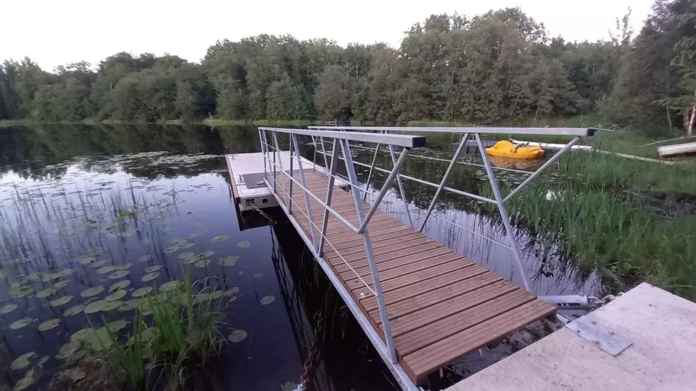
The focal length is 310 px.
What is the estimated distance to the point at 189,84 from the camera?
123ft

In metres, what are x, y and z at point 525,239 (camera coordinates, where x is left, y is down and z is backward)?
(-2.66, 0.66, -4.66)

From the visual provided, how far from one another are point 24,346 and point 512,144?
1285cm

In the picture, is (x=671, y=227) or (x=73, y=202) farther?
(x=73, y=202)

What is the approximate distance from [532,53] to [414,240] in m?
28.2

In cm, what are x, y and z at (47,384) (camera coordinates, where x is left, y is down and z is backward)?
(231, 146, -238)

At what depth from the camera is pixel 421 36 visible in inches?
1112

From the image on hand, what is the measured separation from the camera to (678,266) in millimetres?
3051

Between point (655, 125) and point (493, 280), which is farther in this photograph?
point (655, 125)

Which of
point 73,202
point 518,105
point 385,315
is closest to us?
point 385,315

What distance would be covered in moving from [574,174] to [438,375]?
19.7 ft

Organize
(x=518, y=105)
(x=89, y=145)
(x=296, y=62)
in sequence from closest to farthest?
(x=89, y=145), (x=518, y=105), (x=296, y=62)

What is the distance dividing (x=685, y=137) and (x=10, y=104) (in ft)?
223

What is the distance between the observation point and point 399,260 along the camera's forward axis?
295 centimetres

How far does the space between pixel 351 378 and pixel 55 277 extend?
3.71 m

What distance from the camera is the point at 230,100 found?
3606 cm

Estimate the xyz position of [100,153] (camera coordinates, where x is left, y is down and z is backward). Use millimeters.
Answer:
(11417, -1958, -14266)

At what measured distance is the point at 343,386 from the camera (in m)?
2.46

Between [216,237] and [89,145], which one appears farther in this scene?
[89,145]

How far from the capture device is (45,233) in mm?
4941

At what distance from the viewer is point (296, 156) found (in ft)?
11.4

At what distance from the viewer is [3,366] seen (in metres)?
2.53

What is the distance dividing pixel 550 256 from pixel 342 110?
30.6 m
